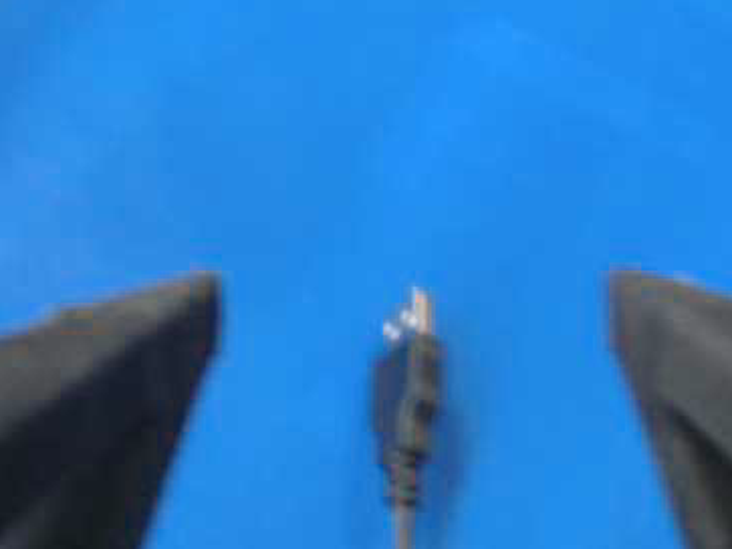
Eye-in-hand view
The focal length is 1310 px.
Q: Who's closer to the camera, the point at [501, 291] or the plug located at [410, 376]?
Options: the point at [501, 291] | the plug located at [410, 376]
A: the plug located at [410, 376]
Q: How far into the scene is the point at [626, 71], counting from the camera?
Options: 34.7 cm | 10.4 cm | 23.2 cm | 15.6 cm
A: 34.7 cm
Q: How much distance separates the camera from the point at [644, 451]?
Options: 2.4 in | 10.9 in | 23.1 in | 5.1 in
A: 10.9 in
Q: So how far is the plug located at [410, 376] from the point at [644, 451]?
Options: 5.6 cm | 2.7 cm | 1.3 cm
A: 5.6 cm
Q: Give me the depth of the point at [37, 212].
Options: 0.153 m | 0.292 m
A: 0.292 m
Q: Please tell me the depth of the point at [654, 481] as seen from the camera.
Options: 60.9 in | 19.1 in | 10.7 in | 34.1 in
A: 10.7 in
